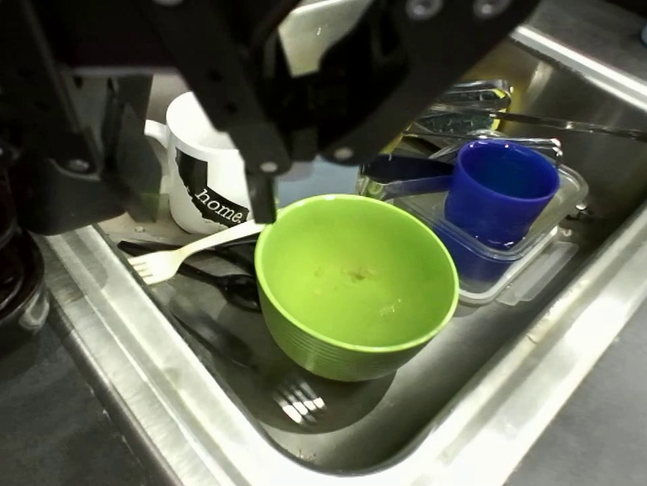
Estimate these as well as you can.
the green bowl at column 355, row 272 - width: 0.140 m
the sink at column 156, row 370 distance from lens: 0.231 m
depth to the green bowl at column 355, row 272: 0.397 m
